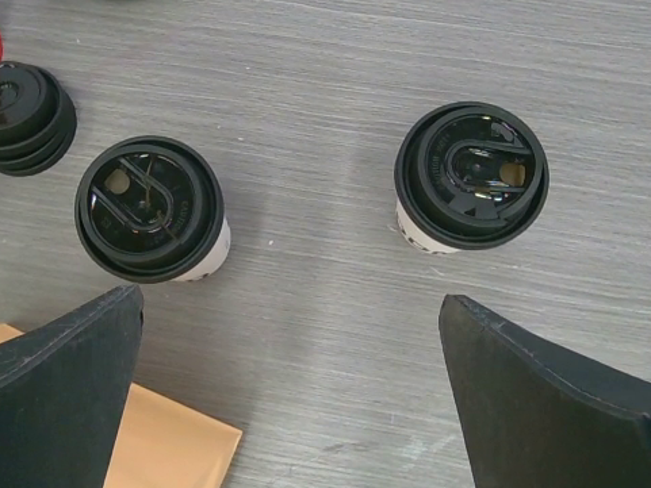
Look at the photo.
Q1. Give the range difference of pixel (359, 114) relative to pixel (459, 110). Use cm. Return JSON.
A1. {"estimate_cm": 12.0}

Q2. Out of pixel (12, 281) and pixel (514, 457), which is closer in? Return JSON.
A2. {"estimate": "pixel (514, 457)"}

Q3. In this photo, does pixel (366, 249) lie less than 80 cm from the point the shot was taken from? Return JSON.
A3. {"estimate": true}

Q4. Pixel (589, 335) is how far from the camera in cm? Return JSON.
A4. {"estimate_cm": 40.5}

